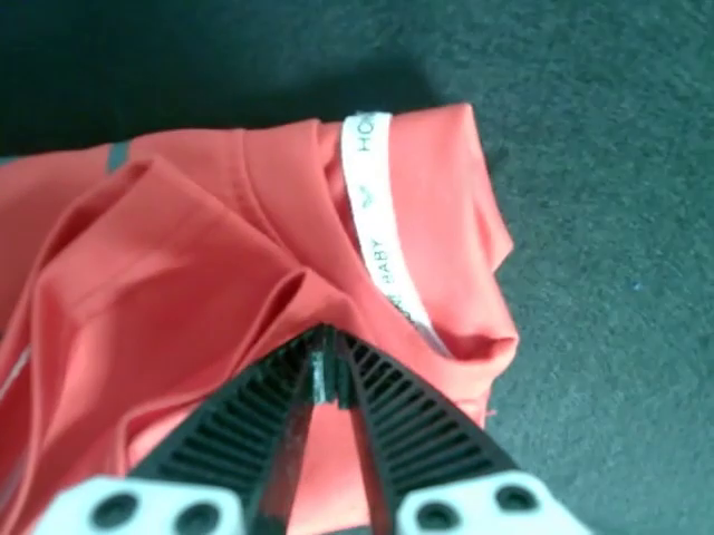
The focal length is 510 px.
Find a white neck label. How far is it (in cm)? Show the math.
Location: (374, 213)
Endpoints: (359, 113), (409, 320)
Size in pixels = √((409 - 359)² + (320 - 113)²) = 213 px
Real size ≈ 5.2 cm
Depth = focal length × real size / size in pixels = 510 × 5.2 / 213 = 12.5 cm
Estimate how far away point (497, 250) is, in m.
0.129
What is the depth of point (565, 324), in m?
0.158
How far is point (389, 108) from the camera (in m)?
0.141
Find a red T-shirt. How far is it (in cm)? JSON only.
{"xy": [169, 280], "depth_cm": 12.5}
